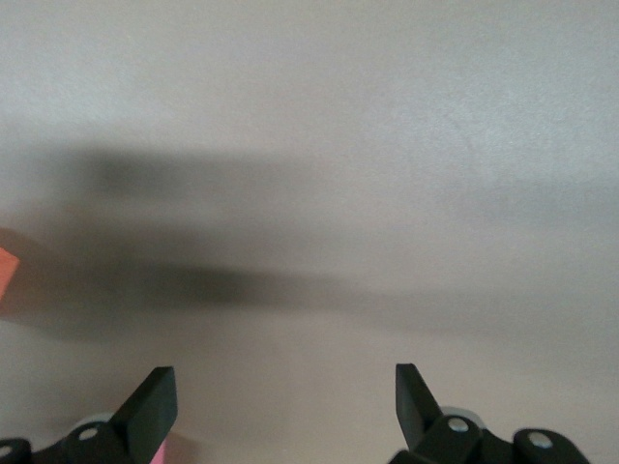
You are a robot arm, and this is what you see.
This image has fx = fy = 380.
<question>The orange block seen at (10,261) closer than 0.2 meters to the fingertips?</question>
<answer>no</answer>
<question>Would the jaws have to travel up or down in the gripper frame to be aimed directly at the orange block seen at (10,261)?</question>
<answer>up</answer>
